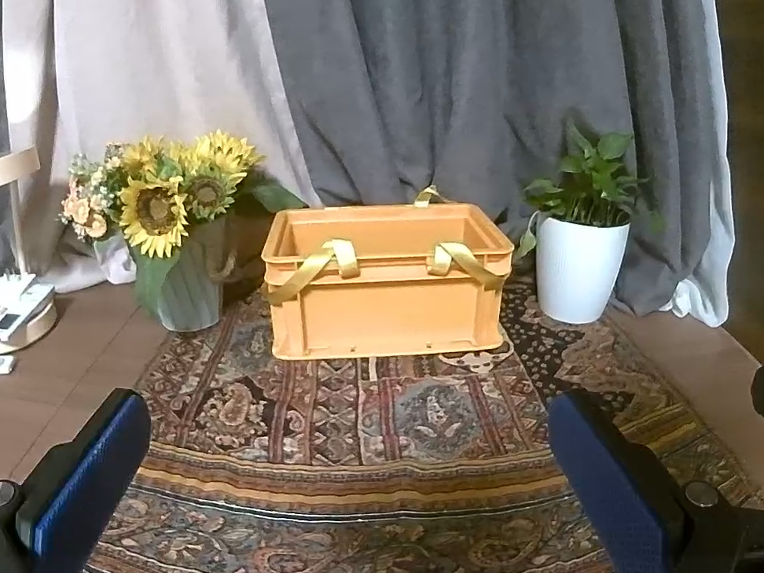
Suppose I mirror this picture across its horizontal axis. Would the white potted plant at (x=588, y=204) then appear on the left or right?
A: left B: right
B: right
Moving from the lamp at (x=7, y=169) to the white potted plant at (x=588, y=204), does the horizontal pixel coordinate increase?
A: no B: yes
B: yes
